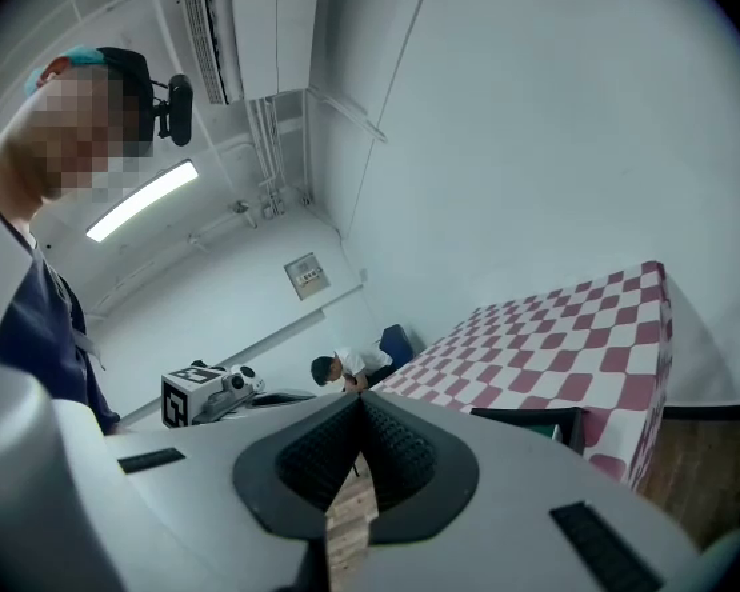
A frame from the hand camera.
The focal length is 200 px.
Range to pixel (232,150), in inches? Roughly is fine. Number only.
59
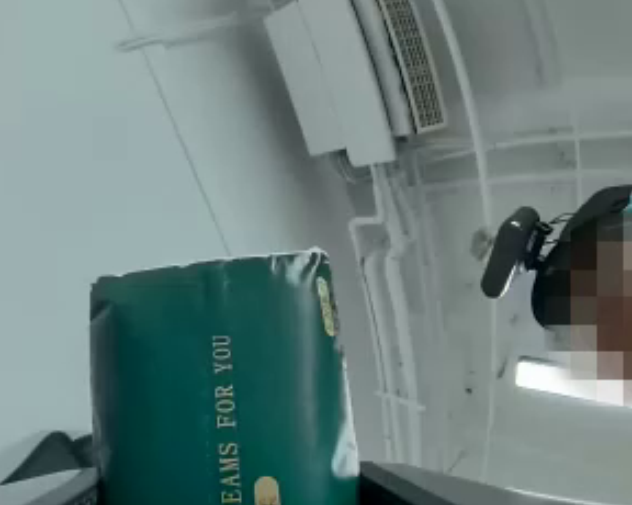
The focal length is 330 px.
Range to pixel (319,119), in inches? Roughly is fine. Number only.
75
